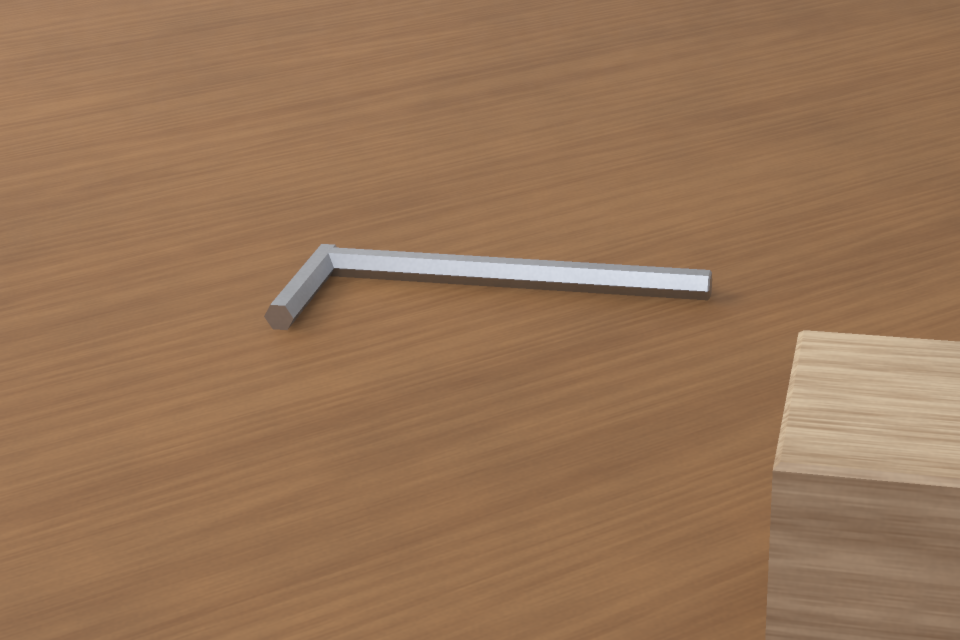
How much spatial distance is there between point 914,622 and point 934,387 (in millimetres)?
35

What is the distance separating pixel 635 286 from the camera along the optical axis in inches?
13.67

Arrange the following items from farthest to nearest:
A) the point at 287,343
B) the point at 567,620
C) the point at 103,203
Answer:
the point at 103,203, the point at 287,343, the point at 567,620

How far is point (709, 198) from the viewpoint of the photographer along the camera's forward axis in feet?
1.31

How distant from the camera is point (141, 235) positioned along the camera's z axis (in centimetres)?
39.2

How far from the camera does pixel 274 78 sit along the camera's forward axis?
19.89 inches

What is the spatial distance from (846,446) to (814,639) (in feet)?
0.09

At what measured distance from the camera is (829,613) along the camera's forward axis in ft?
0.75

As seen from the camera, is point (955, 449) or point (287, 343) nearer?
point (955, 449)

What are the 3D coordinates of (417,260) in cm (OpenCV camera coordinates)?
(-1.3, -1.3, 35.8)

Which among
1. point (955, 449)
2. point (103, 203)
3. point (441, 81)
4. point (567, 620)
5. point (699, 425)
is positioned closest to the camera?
point (955, 449)

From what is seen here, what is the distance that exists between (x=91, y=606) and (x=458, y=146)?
8.48 inches

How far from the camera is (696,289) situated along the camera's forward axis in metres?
0.34

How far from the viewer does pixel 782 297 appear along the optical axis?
0.35m

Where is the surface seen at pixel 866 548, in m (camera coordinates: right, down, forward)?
(0.052, 0.031, 0.223)

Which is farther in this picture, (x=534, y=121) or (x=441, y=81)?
(x=441, y=81)

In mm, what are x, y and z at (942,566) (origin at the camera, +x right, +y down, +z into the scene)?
(62, 33, 221)

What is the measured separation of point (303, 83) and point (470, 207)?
0.12 meters

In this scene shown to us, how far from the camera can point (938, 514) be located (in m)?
0.22

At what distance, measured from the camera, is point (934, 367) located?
9.65 inches

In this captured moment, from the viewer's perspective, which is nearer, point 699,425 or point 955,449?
point 955,449

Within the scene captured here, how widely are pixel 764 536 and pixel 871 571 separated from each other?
40mm
